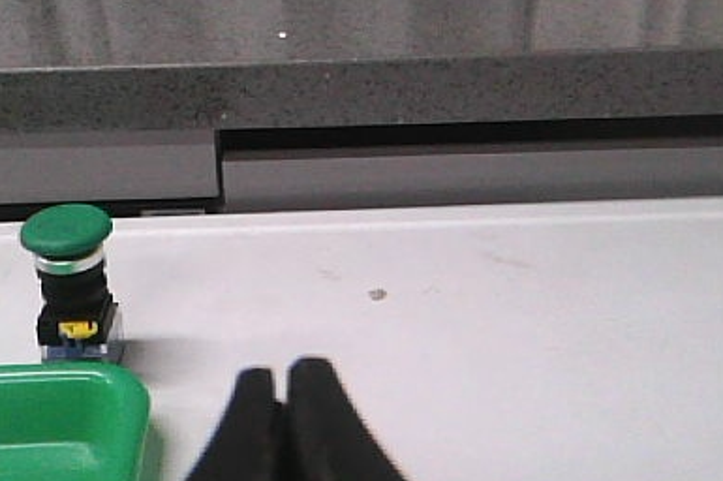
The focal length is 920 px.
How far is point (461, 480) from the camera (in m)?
0.362
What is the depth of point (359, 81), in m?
0.513
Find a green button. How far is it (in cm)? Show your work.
Pixel: (62, 232)
Edge pixels: (21, 231), (109, 231)
Apparent size = 109 - 21 = 88 px
True size ≈ 3.7 cm
Depth = focal length · true size / apparent size = 920 · 3.7 / 88 = 38.7 cm
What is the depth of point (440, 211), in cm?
55.6
